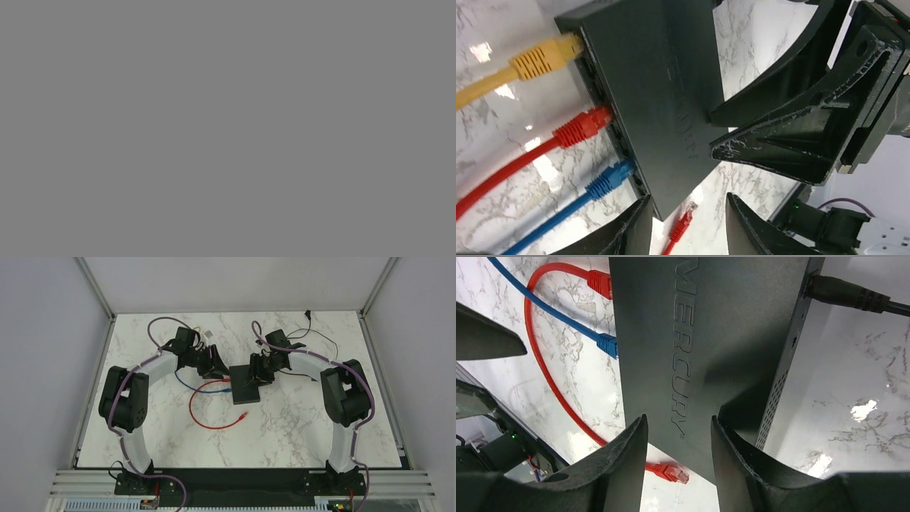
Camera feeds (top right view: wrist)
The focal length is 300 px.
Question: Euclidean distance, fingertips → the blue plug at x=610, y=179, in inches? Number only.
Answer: 2.8

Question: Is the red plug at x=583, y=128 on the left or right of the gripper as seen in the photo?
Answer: left

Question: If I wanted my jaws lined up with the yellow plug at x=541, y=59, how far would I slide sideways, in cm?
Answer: left: 6.8

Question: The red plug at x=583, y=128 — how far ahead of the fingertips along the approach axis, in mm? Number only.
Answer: 42

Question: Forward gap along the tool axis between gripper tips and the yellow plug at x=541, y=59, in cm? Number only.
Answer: 4.6

